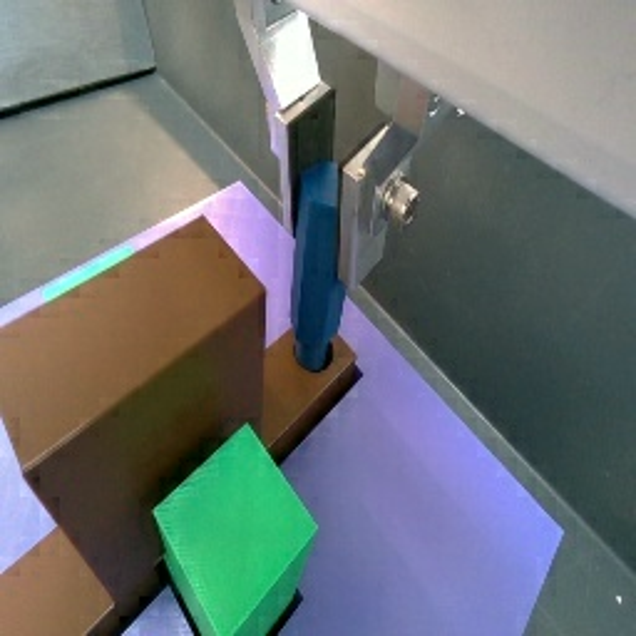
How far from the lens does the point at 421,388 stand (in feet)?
0.633

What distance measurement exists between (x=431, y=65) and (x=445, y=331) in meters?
0.210

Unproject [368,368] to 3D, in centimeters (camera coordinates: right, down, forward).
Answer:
(2.9, 1.9, 19.4)

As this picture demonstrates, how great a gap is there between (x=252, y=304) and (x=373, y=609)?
0.099m

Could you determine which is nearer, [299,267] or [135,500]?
[135,500]

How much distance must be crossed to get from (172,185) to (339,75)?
0.508 ft

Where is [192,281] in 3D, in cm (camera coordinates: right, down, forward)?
(-3.0, -0.7, 9.7)

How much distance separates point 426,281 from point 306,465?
0.145 metres

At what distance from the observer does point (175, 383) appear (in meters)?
0.088

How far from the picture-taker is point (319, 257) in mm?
146

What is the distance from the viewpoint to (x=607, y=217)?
195 millimetres

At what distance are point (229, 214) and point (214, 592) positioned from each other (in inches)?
7.11

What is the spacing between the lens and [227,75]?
13.82 inches

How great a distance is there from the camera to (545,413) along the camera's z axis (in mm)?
230

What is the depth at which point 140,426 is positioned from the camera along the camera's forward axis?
8.6cm

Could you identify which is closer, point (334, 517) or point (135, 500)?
point (135, 500)

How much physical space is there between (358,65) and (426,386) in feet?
0.565

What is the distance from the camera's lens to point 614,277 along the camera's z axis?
0.197 metres

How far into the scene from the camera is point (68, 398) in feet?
0.250

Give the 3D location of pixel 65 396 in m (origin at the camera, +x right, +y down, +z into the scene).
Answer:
(-0.049, 0.012, 0.076)

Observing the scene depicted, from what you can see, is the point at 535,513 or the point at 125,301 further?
the point at 535,513

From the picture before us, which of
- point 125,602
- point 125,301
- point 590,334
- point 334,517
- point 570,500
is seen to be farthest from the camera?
point 570,500

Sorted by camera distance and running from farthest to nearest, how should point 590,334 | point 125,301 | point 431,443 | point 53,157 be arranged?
point 53,157, point 590,334, point 431,443, point 125,301
